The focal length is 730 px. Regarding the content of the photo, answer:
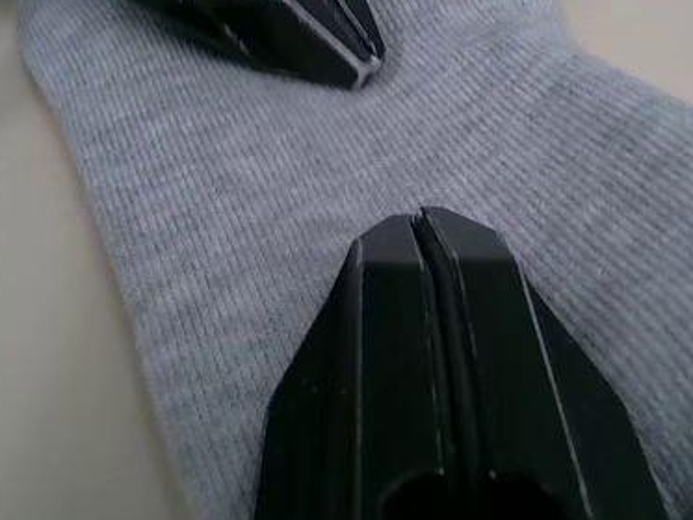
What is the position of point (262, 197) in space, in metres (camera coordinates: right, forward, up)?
(-0.012, 0.106, 0.009)

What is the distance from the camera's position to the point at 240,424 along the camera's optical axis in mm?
86

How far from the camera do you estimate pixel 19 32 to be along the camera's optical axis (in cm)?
13.8

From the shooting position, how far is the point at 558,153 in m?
0.098

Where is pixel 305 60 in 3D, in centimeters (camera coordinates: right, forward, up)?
(-0.6, 11.2, 3.1)

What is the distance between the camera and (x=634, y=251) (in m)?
0.086

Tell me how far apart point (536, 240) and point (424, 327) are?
0.033 metres

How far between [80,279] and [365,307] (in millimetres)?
55

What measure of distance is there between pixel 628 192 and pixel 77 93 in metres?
0.088

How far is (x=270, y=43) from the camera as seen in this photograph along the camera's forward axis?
0.367 feet

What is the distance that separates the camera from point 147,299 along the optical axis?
0.098 metres

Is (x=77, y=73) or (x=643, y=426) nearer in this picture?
(x=643, y=426)

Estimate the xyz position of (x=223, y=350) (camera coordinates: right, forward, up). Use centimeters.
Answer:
(-1.5, 9.2, -1.1)

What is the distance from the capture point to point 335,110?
0.113m

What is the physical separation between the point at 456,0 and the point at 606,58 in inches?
0.98

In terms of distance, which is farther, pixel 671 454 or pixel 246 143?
pixel 246 143

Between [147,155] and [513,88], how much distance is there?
5.6cm

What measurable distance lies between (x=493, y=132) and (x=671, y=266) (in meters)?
0.033

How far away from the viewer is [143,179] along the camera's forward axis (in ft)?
0.357

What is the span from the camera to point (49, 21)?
0.432 feet
